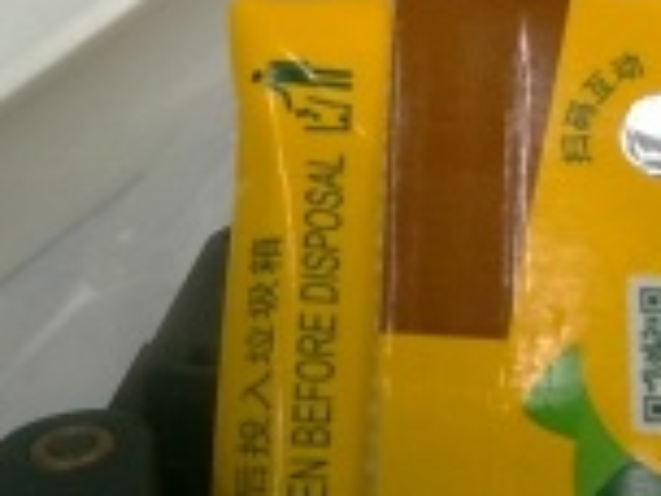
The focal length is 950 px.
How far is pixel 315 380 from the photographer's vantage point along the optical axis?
75mm

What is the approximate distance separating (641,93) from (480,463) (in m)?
0.032

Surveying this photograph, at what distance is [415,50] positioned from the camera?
0.253 ft

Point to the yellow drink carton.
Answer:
(524, 389)

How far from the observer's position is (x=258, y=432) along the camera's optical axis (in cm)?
7.5

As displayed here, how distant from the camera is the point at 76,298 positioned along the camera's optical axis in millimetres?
232

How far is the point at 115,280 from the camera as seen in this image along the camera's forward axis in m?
0.231

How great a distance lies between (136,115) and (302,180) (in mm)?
130

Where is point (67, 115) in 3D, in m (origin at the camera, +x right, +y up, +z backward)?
(-0.048, 0.024, -0.180)

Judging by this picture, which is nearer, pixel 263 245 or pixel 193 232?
pixel 263 245

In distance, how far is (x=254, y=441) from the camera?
75mm

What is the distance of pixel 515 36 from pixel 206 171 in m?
0.163

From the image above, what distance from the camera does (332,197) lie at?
0.077 m

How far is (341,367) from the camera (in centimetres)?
7.4

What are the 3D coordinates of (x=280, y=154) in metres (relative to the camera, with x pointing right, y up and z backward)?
(-0.004, 0.008, -0.078)
